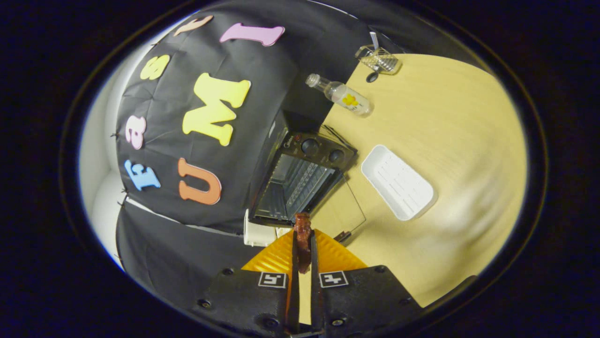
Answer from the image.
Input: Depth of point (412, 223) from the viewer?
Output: 19.1 centimeters
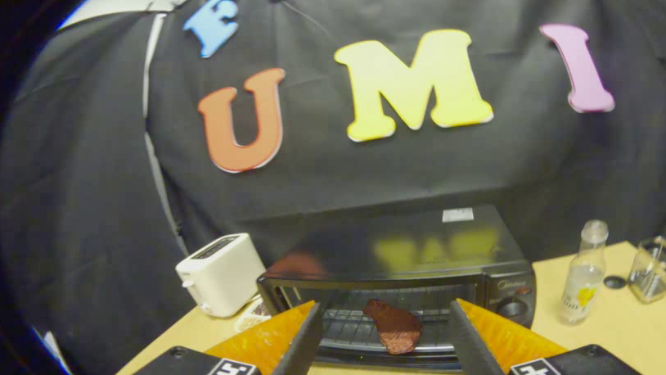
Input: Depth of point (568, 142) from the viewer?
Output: 44.9 centimeters
